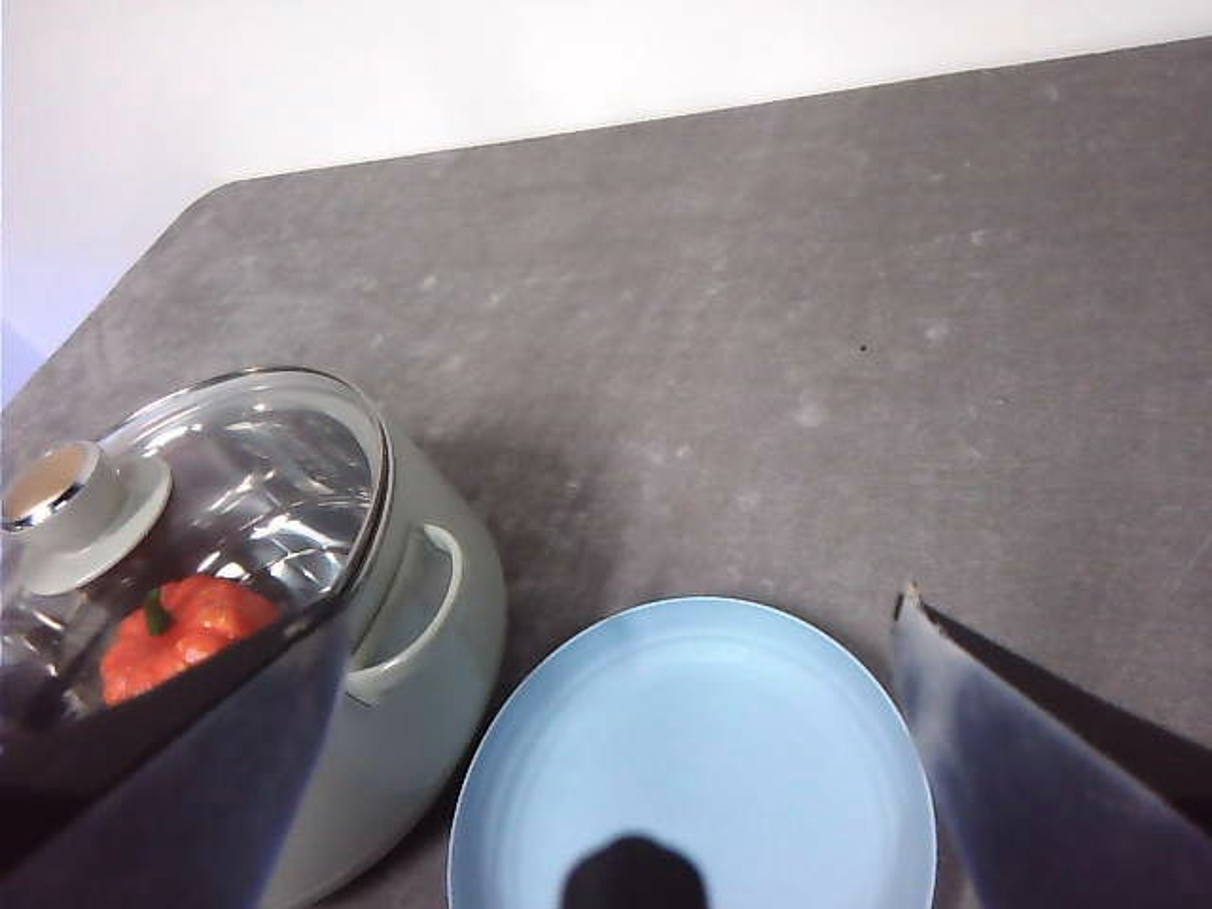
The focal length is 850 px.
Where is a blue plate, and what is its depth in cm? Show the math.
Location: (709, 728)
Endpoints: (692, 599), (692, 864)
Size in the image = 864 - 599 = 265 px
Actual size ~ 11.3 cm
Distance = focal length * actual size / size in the image = 850 * 11.3 / 265 = 36.2 cm
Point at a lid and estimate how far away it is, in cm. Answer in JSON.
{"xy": [250, 478], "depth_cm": 46.1}
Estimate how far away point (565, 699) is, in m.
0.411
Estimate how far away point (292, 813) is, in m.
0.112
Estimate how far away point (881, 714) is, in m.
0.351
